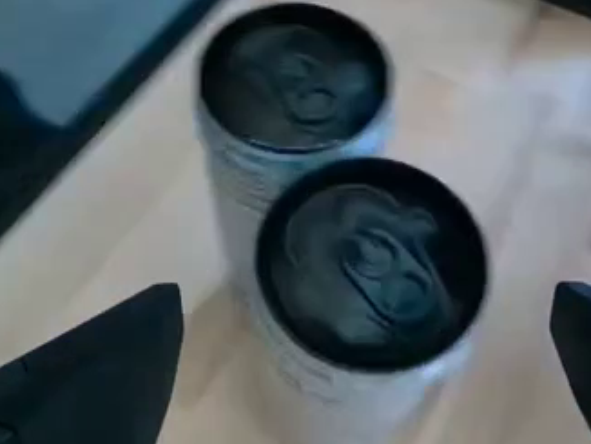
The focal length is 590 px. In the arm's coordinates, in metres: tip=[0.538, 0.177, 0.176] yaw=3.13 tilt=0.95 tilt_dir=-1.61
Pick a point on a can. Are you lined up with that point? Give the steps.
Can: at (370, 243)
Going straight down, the gripper lands at: (363, 347)
Offset right in the image ≈ 0.003 m
Offset up in the image ≈ 0.026 m
Image right, in the arm's axes = (cos(yaw), sin(yaw)) = (cos(3.13), sin(3.13)) = (-1.000, 0.012)
Image up, in the arm's axes = (-sin(yaw), cos(yaw)) = (-0.012, -1.000)
Move = offset right * image right + offset up * image up = 0.003 * (-1.000, 0.012) + 0.026 * (-0.012, -1.000) = (-0.003, -0.026) m
Target = tip + move = (0.538, 0.177) + (-0.003, -0.026) = (0.535, 0.151) m
Length of the move = sqrt((-0.003)^2 + (-0.026)^2) = 0.026 m
Lined up (within 0.02 m)? 0.026 >= 0.02, so no
